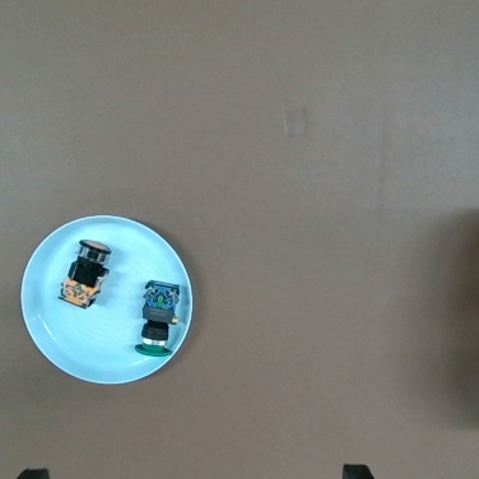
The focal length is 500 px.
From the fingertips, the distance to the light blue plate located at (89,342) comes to 17 in.
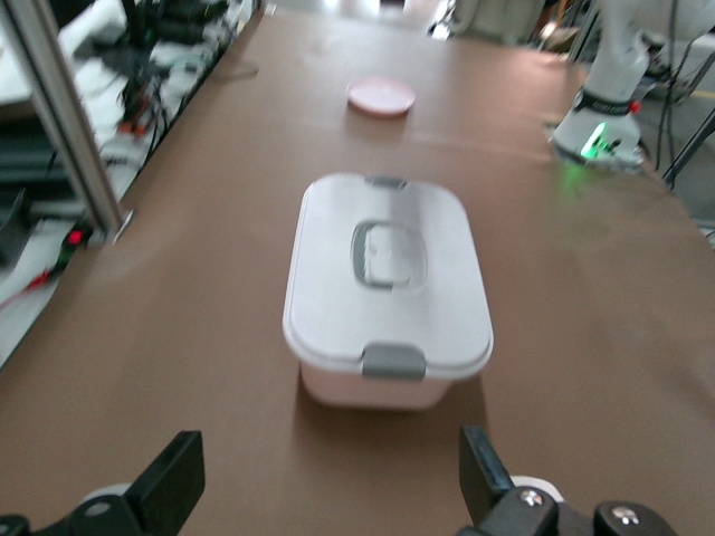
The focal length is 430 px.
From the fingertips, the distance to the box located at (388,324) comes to 12 in.
